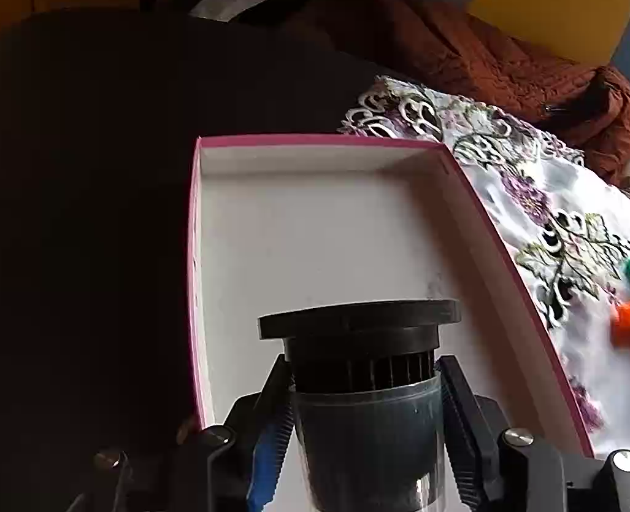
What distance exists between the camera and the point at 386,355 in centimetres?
8.6

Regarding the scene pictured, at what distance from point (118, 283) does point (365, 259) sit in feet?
0.498

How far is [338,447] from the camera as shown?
84mm

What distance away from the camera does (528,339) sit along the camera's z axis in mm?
199

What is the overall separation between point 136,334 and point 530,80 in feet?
2.347

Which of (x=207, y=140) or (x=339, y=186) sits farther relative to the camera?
(x=339, y=186)

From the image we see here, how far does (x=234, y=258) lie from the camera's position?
0.718 ft

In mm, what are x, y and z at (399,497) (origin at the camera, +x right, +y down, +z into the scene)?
(19, 61, 79)

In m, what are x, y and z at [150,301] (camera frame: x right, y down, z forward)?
(-0.093, 0.025, 0.198)

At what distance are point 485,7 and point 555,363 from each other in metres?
0.850

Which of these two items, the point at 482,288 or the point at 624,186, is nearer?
the point at 482,288

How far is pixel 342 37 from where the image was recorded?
2.059ft

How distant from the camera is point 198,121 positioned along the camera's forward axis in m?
0.293

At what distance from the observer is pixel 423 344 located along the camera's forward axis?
0.290 feet

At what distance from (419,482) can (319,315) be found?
5.1 centimetres

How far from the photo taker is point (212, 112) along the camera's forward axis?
303 millimetres

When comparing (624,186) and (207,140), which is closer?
(207,140)

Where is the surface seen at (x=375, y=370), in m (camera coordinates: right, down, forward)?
(0.014, 0.027, 0.086)

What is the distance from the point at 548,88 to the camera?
54.2 centimetres

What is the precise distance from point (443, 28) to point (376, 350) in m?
0.705

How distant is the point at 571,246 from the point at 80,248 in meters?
0.393

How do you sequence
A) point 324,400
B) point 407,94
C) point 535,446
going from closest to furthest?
point 535,446 → point 324,400 → point 407,94

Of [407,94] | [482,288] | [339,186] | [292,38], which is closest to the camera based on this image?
[482,288]
